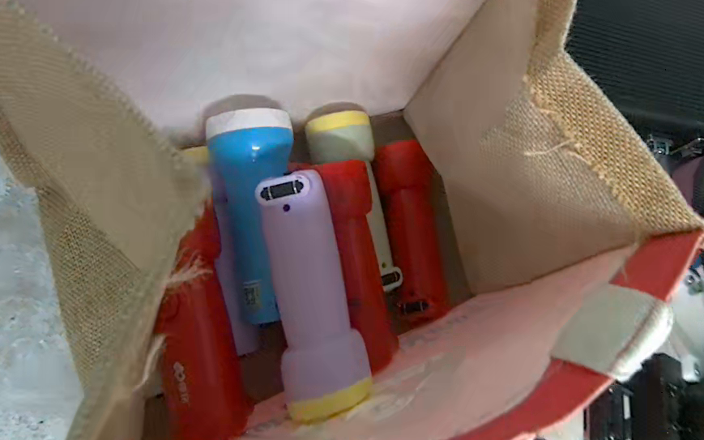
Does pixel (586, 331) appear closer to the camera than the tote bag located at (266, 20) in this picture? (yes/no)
Yes
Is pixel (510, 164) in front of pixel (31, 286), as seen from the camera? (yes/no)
Yes
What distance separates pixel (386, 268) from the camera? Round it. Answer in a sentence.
Pixel (386, 268) sits about 38 cm away.
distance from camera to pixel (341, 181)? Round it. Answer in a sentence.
The camera is 34 cm from pixel (341, 181).
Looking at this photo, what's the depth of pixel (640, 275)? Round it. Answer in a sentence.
The depth is 21 cm.
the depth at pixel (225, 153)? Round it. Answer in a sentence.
I'd estimate 34 cm.
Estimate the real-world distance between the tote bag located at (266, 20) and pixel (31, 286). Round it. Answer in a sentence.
It comes to 20 cm.
